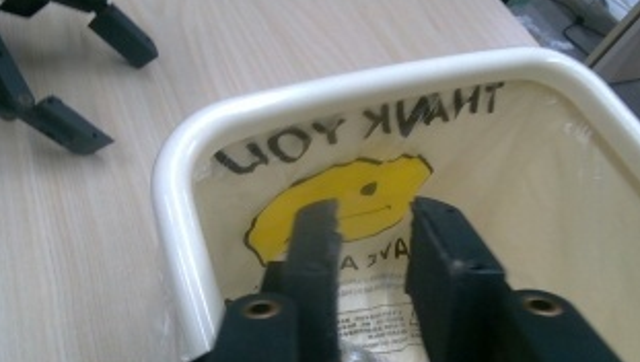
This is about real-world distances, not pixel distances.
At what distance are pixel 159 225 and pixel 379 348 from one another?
169 mm

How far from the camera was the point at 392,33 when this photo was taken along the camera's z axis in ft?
1.297

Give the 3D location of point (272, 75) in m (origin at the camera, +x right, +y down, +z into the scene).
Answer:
(-0.034, -0.078, 0.335)

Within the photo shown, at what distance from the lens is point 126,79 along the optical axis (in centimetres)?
30.1

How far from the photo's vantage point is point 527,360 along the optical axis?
5.9 cm

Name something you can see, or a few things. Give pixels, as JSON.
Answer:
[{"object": "clear bag", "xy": [534, 194]}]

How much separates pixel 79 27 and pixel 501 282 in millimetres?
336

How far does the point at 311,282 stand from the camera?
0.078 meters

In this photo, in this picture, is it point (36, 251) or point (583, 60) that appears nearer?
point (36, 251)

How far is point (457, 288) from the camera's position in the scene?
0.248ft

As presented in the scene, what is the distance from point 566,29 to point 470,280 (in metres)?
1.926

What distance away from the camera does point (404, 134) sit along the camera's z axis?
166 millimetres

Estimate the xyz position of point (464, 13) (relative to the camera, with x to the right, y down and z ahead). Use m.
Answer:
(0.141, -0.164, 0.442)

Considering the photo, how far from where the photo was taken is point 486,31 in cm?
43.4

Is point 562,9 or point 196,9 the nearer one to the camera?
point 196,9

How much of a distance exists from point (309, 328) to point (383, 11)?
385 mm

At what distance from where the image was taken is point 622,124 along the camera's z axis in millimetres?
149

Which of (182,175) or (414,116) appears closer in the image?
(182,175)
